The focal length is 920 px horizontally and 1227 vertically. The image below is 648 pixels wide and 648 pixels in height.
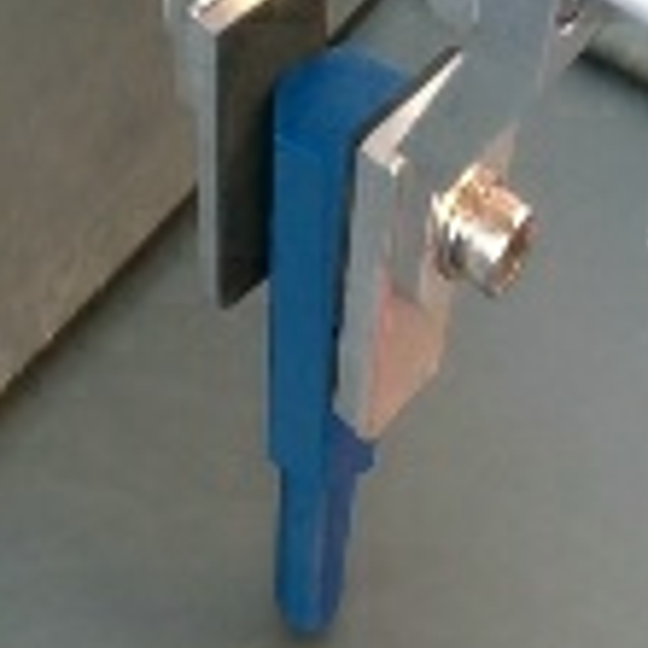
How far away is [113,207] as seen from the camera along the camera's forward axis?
25.9 centimetres

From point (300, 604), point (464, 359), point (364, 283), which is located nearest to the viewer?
point (364, 283)

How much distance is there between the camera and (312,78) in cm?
15.0

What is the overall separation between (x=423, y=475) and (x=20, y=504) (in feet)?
0.333

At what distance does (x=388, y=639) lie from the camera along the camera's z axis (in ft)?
0.679

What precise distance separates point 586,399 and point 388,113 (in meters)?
0.137

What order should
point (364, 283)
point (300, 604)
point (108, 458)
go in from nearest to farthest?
point (364, 283), point (300, 604), point (108, 458)

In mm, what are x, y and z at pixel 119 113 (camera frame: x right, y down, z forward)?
(-58, -44, 264)

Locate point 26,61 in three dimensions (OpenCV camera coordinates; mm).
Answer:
(-79, -52, 247)

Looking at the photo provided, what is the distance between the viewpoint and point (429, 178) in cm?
12.0

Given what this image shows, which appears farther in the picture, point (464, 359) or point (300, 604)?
point (464, 359)

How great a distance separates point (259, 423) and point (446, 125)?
13.3 centimetres

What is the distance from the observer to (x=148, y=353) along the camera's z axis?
25.2cm

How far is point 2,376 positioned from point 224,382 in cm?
5.8

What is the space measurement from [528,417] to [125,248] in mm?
116

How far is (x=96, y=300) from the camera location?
10.30 inches

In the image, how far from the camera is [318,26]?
15.4 centimetres

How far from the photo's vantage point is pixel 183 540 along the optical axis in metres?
0.219

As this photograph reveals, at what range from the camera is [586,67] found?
334 millimetres

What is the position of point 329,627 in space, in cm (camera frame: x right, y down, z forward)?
(0.1, 5.3, 20.8)

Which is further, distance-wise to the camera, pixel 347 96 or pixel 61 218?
pixel 61 218

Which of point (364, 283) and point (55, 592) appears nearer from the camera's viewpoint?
point (364, 283)

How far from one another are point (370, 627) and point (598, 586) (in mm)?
56
